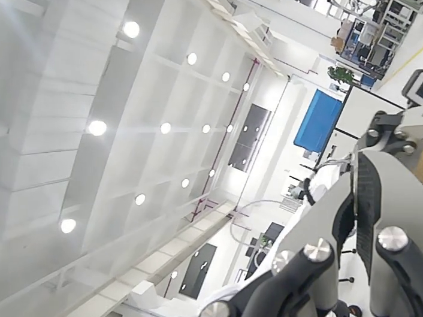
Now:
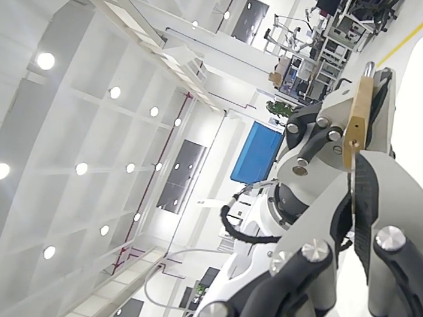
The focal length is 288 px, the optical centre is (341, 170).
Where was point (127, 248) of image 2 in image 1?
[204, 200]
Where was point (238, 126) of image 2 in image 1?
[301, 91]
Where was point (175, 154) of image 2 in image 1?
[244, 117]
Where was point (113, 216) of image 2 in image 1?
[192, 171]
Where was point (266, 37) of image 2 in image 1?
[329, 0]
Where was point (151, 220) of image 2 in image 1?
[223, 177]
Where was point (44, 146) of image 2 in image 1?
[134, 108]
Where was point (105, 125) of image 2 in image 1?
[183, 90]
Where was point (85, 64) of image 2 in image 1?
[165, 33]
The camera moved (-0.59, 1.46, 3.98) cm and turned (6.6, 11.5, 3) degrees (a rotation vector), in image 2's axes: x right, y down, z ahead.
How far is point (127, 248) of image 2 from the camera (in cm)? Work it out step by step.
Match in image 1: (204, 200)
Lens distortion: too large to triangulate
Depth by eye ≈ 539.0 cm
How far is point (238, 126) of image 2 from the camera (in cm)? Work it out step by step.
Match in image 1: (301, 91)
Lens distortion: small
Corrected for the turn = (301, 91) rotated by (-6.6, -11.5, -3) degrees = (238, 127)
Disparity in y = 127 − 126 = 1 px, too small to triangulate
Depth by eye ≈ 592.5 cm
